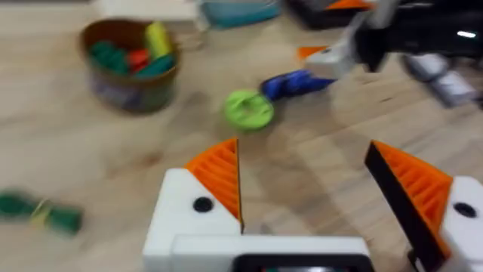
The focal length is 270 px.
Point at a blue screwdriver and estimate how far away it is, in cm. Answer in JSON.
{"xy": [290, 84], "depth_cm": 55.6}
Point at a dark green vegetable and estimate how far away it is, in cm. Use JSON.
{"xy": [38, 211], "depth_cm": 34.1}
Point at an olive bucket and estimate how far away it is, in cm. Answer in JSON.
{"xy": [130, 63], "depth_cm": 42.7}
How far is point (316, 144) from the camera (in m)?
0.545
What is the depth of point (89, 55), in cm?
39.2
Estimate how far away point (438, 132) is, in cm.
69.2
